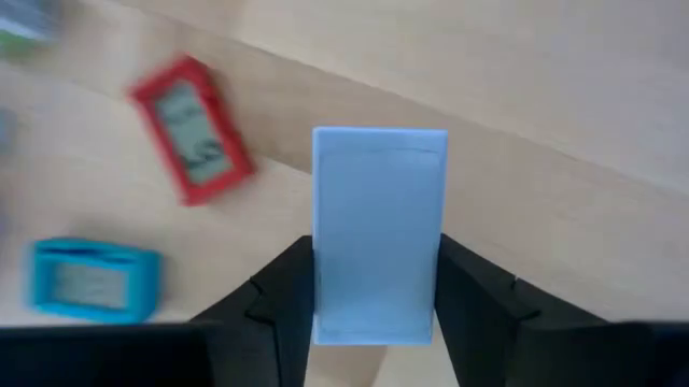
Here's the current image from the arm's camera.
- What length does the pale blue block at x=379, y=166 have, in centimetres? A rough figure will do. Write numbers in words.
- Six centimetres.
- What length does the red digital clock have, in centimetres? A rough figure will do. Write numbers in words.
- Six centimetres.
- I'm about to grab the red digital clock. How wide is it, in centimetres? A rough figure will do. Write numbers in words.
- Four centimetres.
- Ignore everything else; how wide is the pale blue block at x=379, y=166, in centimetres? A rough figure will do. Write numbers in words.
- Three centimetres.
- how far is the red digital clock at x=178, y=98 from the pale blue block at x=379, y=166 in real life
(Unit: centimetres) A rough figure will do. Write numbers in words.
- Twelve centimetres.
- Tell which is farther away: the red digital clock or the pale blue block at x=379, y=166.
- The red digital clock.
